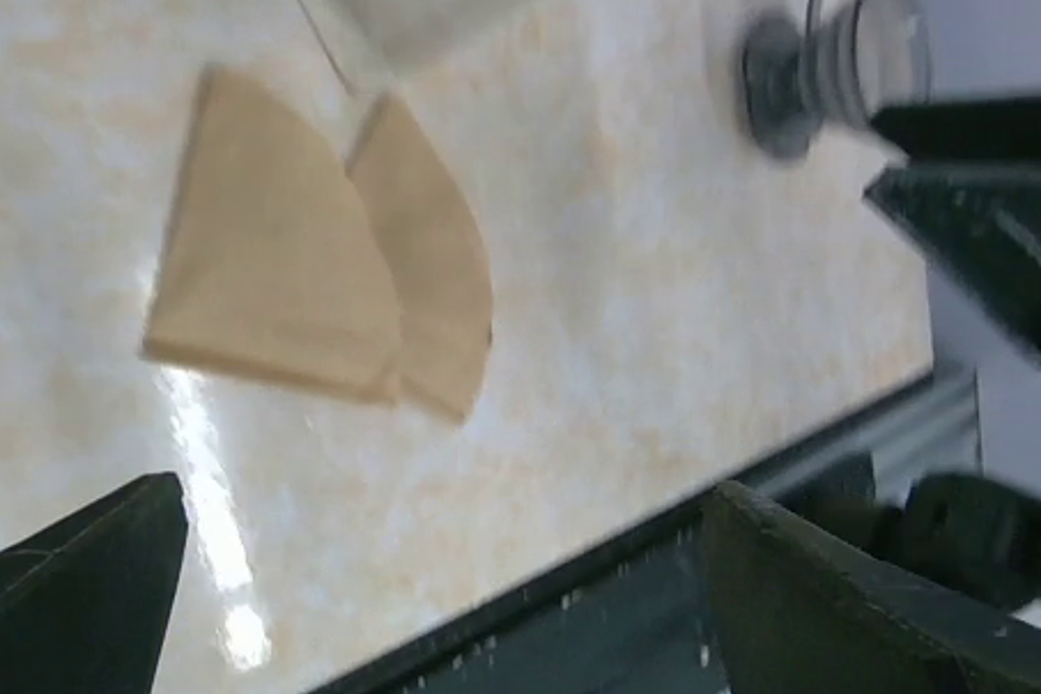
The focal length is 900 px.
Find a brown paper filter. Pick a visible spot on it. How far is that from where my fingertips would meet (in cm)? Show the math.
Where the fingertips would meet: at (435, 505), depth ≈ 14.9 cm
Brown paper filter: at (276, 283), depth ≈ 36.8 cm
Forward = object depth - fingertip depth = 36.8 - 14.9 = 21.9 cm
Right of the fingertips ≈ -6.4 cm
Down from the fingertips ≈ -6.3 cm
Total distance = √(forward² + right² + down²) = √(21.9² + (-6.4)² + (-6.3)²) = 23.7 cm
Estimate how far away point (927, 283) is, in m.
0.74
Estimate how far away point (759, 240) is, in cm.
58.9
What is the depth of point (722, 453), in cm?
57.1
